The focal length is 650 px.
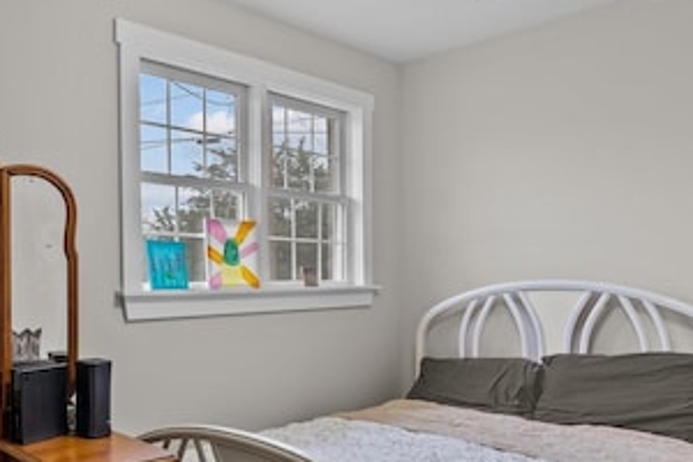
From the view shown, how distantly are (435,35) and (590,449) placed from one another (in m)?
2.13

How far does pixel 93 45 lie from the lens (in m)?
2.39

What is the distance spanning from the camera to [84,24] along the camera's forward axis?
237cm

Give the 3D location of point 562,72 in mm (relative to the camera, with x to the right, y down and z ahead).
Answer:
(968, -729, 3574)

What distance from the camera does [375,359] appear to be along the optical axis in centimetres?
373

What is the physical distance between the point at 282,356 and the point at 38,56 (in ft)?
5.64

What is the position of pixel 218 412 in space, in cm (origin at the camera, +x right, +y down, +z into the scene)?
(-56, 79, 273)

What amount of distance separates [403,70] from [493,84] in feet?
1.84

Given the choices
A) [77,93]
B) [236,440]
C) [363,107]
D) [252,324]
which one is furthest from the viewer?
[363,107]

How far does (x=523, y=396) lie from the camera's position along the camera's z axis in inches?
126

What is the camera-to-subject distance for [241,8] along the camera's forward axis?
3039 millimetres

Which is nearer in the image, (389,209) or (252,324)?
(252,324)

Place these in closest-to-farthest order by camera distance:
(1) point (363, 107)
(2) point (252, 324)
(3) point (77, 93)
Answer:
1. (3) point (77, 93)
2. (2) point (252, 324)
3. (1) point (363, 107)

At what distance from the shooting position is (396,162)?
4029 mm

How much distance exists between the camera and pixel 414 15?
11.0 feet

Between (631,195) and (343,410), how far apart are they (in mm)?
1663

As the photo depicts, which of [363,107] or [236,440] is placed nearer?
[236,440]

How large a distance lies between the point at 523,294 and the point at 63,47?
2.48m

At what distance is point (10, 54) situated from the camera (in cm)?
212

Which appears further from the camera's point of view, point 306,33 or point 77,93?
point 306,33

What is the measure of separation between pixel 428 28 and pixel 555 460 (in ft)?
6.98

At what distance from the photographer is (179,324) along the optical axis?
2591 millimetres

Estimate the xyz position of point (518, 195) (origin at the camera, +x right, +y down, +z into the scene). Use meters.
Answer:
(0.82, -0.16, 3.67)
